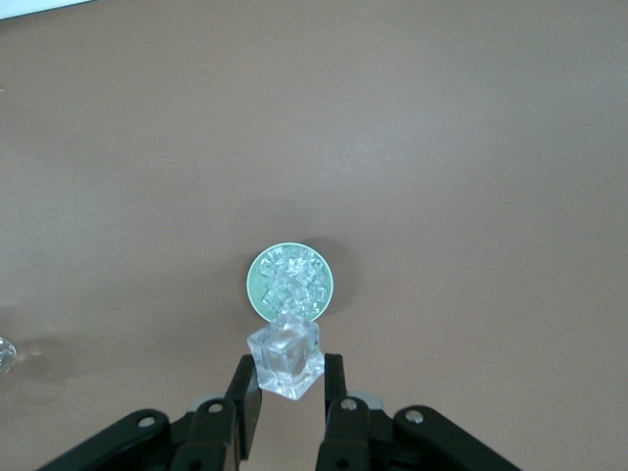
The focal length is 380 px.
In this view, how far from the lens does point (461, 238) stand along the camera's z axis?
0.630 metres

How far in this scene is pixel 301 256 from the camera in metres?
0.593

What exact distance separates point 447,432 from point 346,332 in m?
0.560

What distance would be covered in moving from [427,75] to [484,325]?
1.397 feet

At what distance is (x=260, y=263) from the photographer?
59.7cm

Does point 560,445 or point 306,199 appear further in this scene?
point 560,445

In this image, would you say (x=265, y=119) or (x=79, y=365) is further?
(x=79, y=365)

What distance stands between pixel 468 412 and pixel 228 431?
0.683 meters

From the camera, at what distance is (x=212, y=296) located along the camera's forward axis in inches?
25.38

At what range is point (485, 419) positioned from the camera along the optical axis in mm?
668

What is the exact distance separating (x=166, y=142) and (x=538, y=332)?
0.702 meters

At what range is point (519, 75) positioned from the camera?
59.8cm

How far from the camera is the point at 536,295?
640mm

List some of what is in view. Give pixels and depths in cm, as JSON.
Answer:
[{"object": "cube", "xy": [287, 356], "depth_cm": 15.6}, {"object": "green bowl", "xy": [257, 292], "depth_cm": 60.2}]

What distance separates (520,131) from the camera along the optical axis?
60.8 cm

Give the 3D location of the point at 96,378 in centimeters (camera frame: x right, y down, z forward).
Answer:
(-38.7, 24.9, 66.4)

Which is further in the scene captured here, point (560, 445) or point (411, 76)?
point (560, 445)

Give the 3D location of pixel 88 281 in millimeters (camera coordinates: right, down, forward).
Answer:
(-388, 75, 643)
